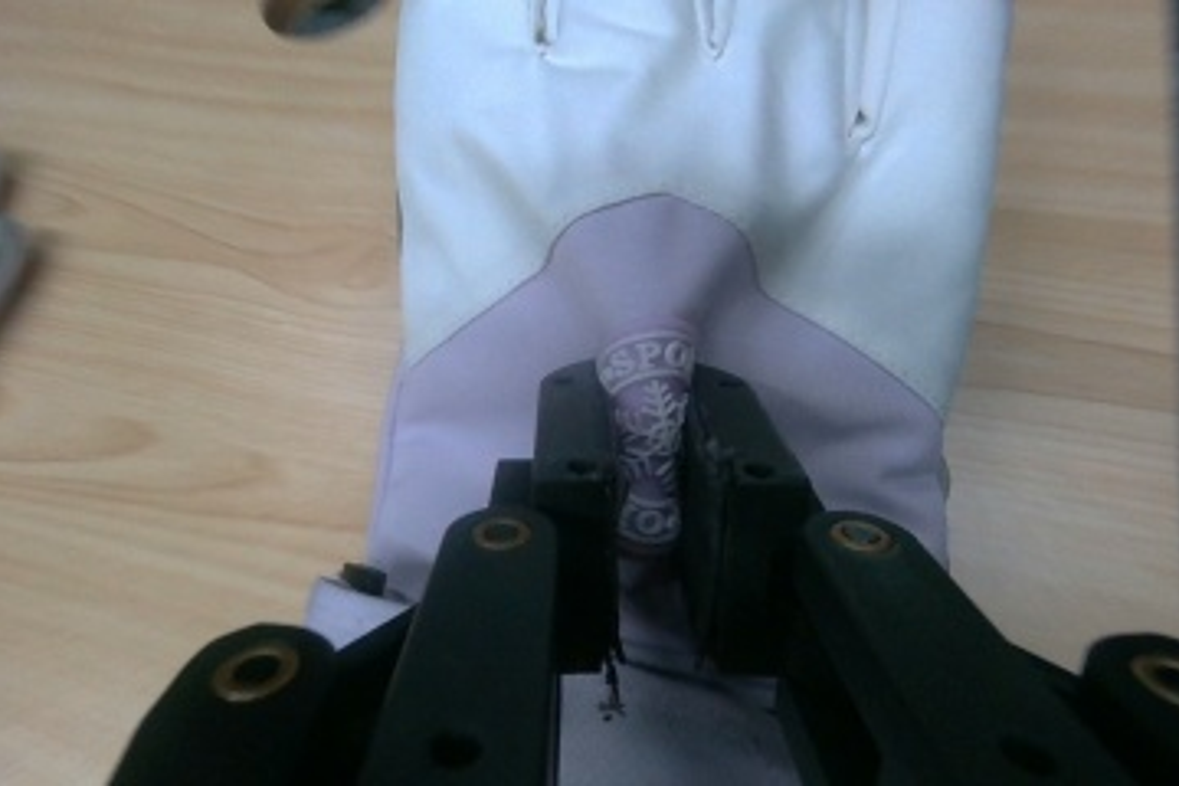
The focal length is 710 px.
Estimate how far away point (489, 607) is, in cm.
6.0
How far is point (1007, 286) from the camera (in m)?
0.160
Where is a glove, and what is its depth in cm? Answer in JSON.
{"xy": [699, 171], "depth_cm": 9.0}
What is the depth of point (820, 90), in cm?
9.3
